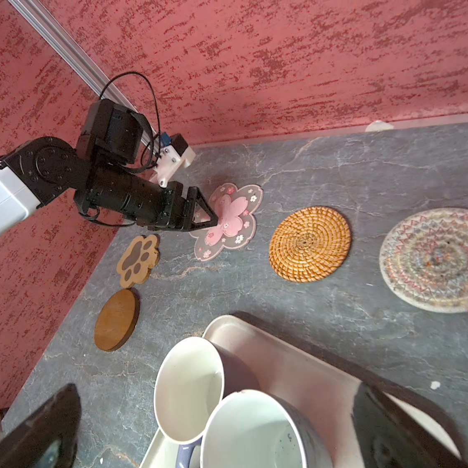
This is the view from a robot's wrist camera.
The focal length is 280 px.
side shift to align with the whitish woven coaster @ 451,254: Right: 23 centimeters.
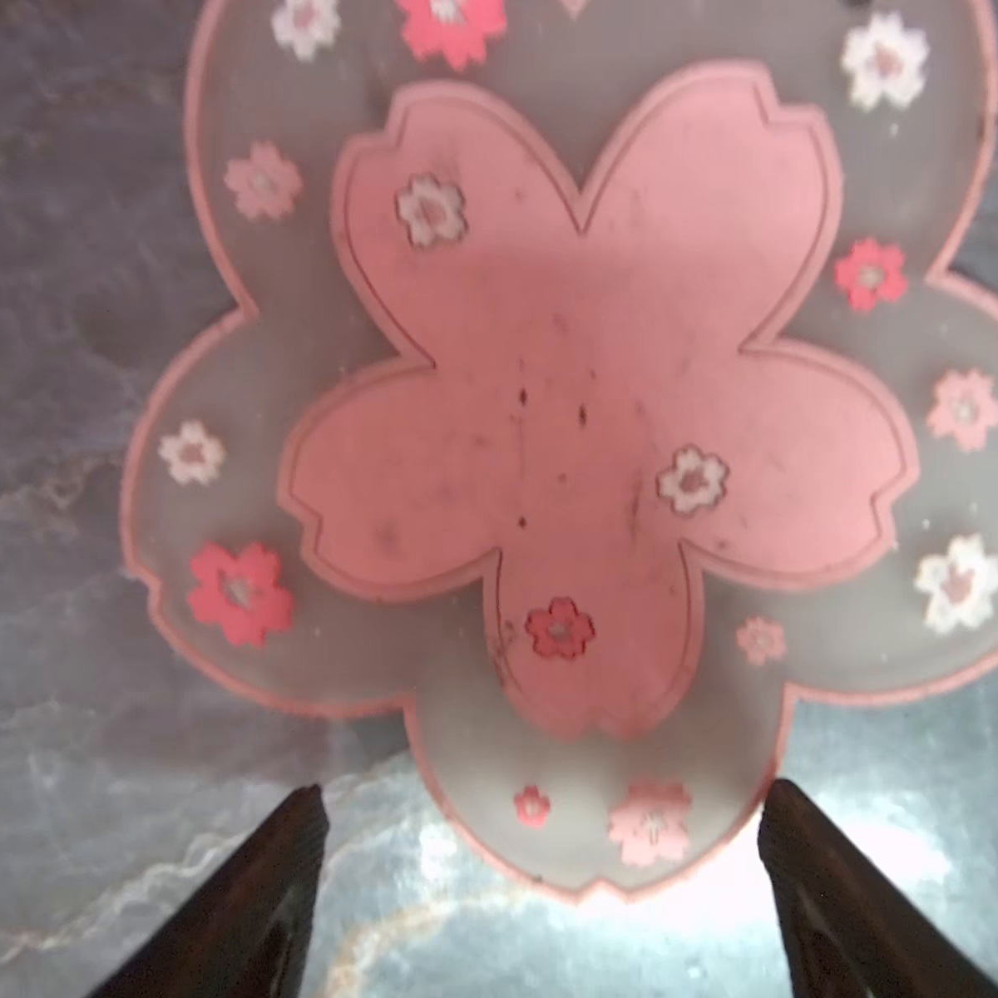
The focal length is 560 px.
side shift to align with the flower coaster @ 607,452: Right: 1 centimeter.
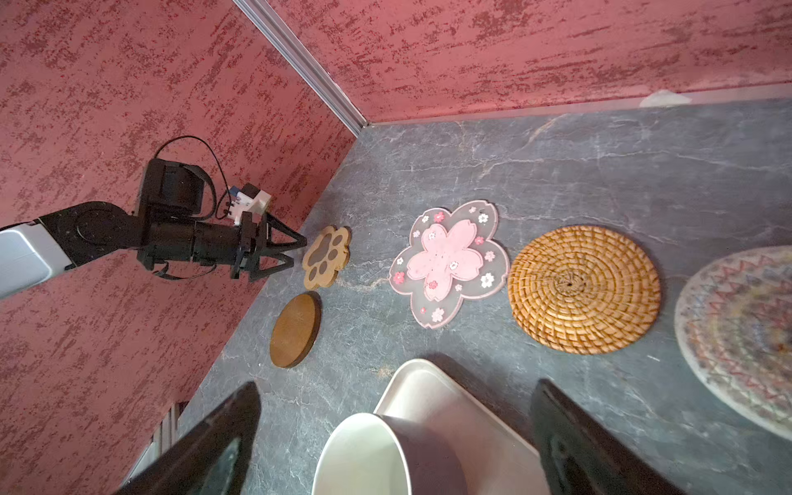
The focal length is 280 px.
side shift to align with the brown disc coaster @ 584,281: Right: 16 centimeters.
